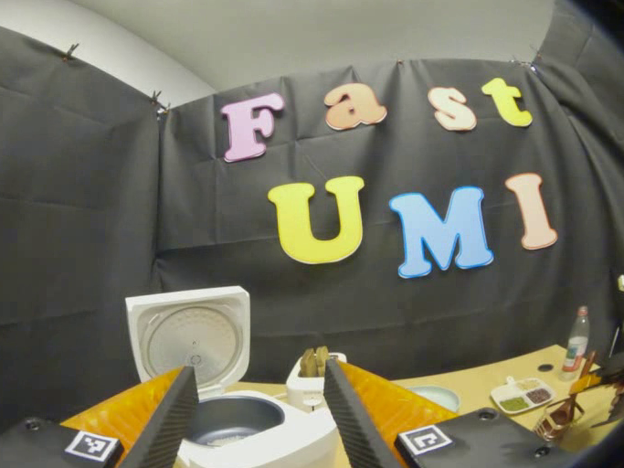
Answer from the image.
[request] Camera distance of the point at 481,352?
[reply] 89.9 centimeters
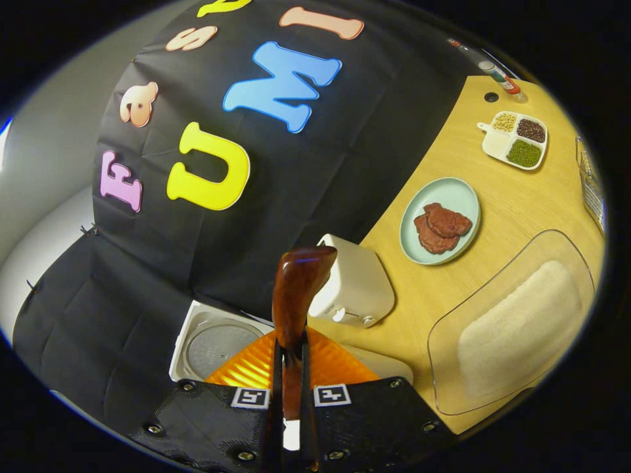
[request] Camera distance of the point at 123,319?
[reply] 74.2 centimeters
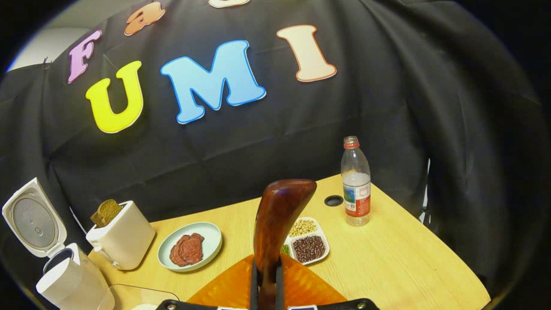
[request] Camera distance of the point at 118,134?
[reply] 64.3 centimeters
